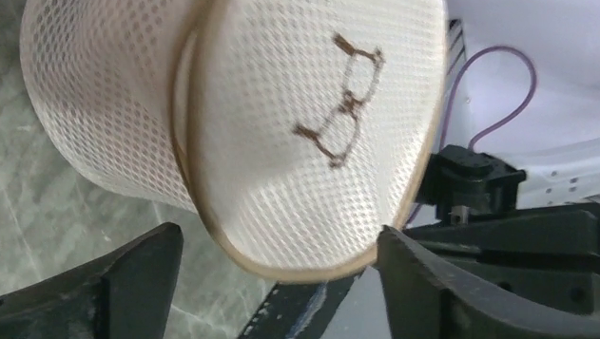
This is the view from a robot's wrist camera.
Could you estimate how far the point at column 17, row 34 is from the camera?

20.2 centimeters

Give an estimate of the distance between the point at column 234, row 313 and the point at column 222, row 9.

28.7 centimeters

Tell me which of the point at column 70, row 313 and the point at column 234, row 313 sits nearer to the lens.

The point at column 70, row 313

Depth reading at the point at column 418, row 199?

47.1 centimeters

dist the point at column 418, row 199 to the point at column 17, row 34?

39.9 centimeters

